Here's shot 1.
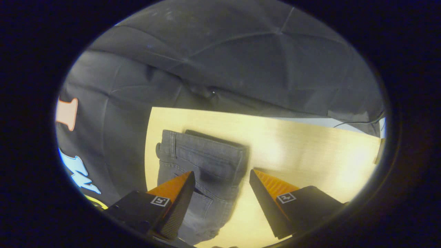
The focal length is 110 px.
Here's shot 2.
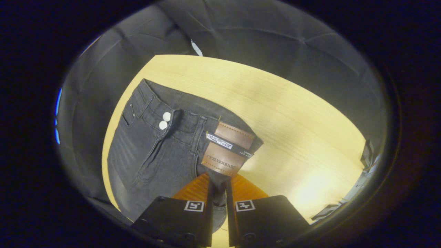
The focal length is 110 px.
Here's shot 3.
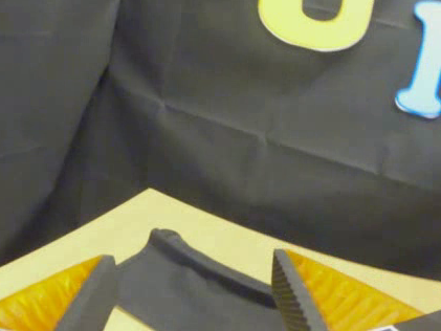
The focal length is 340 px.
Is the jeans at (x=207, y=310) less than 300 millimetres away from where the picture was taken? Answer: No
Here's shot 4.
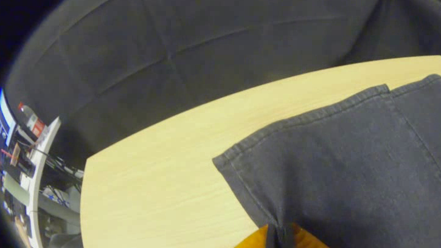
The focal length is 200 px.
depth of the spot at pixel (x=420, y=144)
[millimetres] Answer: 125
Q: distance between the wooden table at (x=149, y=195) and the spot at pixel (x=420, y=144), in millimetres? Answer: 337
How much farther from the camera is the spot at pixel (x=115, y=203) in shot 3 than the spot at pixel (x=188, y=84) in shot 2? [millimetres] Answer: 1139
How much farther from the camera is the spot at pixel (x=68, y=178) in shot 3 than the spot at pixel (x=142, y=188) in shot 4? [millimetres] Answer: 999
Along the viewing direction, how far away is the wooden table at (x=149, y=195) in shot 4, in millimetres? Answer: 220
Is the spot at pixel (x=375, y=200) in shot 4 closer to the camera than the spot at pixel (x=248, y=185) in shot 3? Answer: Yes
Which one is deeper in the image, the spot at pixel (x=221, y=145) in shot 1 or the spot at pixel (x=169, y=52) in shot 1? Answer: spot at pixel (x=169, y=52) in shot 1
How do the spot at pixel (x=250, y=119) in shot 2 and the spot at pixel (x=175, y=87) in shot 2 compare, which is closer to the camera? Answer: spot at pixel (x=250, y=119) in shot 2
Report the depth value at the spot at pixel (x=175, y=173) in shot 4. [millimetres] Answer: 227
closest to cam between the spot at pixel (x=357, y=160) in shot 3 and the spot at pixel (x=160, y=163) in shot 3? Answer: spot at pixel (x=357, y=160) in shot 3
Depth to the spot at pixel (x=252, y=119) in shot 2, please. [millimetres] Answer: 165
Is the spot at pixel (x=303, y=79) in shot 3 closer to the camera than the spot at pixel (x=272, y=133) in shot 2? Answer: No
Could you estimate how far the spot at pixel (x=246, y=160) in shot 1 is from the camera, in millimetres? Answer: 151
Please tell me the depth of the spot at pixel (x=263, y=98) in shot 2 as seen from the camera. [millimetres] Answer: 163
